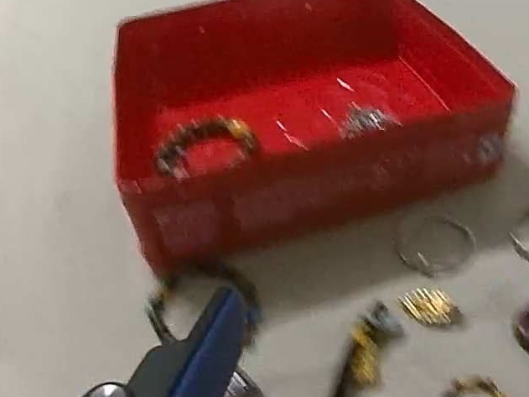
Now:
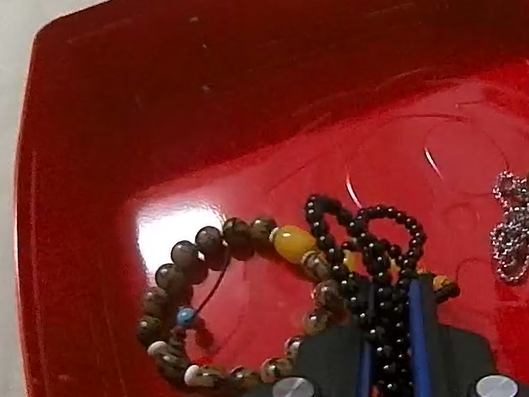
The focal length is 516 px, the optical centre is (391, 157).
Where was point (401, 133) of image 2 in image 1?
[308, 93]
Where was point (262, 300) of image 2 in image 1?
[222, 155]
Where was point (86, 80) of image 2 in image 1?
[142, 55]
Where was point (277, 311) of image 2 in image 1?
[228, 160]
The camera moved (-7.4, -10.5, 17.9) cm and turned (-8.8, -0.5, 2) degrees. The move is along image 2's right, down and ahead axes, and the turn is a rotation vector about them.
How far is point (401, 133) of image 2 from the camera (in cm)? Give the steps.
Match in image 1: (308, 93)
Lens distortion: small
Corrected for the turn = (308, 93) rotated by (8.8, 0.5, -2) degrees = (306, 13)
Disparity in y = 13 − 133 = -120 px
Pixels from centre = 13 − 157 = -144 px
Depth = (focal length × move down − pixels from centre × move ahead) ÷ disparity = (516 × (-10.5) − (-144) × 17.9) ÷ (-120) = (-5418 − (-2577.6)) ÷ (-120) = -2840.4 ÷ (-120) = 23.7 cm
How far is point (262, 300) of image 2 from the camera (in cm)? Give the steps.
Match in image 1: (222, 155)
Lens distortion: too large to triangulate
Depth ≈ 18.0 cm
